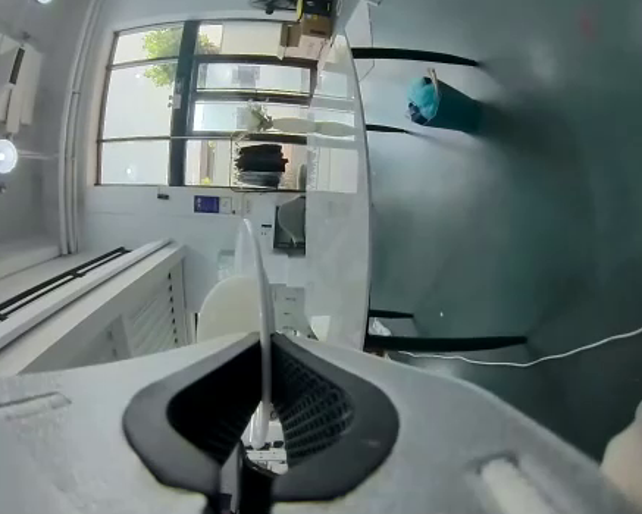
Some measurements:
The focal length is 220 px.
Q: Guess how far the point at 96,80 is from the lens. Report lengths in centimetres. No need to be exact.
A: Somewhere near 203 centimetres.
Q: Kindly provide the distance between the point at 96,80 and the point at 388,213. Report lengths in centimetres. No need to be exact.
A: Estimated: 558 centimetres.
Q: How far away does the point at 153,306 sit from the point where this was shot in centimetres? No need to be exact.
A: 291 centimetres or so.
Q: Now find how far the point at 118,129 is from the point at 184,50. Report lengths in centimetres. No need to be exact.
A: The distance is about 209 centimetres.
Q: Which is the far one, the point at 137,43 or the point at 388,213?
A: The point at 137,43.
